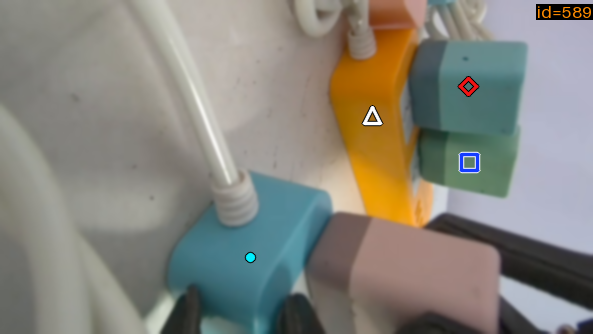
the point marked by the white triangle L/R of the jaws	right
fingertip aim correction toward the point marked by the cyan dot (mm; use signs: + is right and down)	1, -16
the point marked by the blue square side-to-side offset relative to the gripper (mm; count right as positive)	127
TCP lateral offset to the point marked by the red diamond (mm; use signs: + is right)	105
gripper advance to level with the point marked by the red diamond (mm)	88
